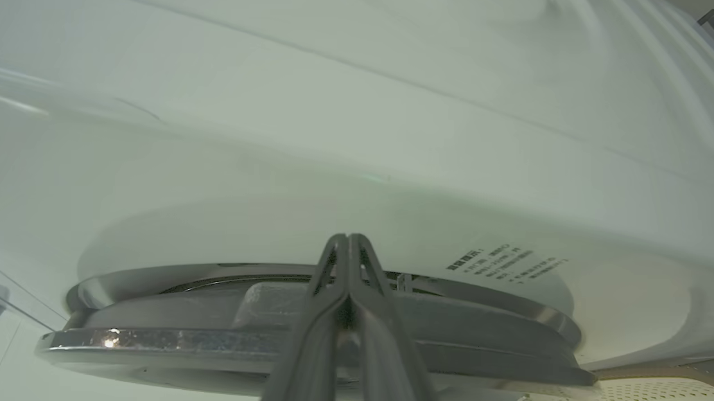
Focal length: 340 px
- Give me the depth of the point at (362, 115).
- approx. 0.114 m
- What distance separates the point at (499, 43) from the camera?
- approx. 0.170 m
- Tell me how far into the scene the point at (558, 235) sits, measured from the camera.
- approx. 0.134 m
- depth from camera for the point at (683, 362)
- approx. 0.292 m
